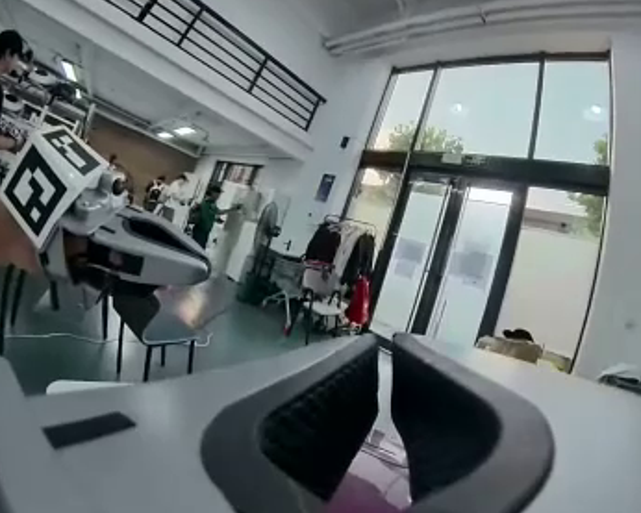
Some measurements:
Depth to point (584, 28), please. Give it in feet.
approximately 5.7 ft
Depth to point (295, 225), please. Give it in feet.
approximately 15.7 ft
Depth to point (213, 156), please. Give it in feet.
approximately 21.1 ft
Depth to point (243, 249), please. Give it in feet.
approximately 16.6 ft
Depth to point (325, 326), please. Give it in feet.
approximately 12.0 ft
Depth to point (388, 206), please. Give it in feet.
approximately 12.9 ft
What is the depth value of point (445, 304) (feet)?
approximately 10.2 ft
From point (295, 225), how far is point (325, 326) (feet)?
approximately 6.2 ft
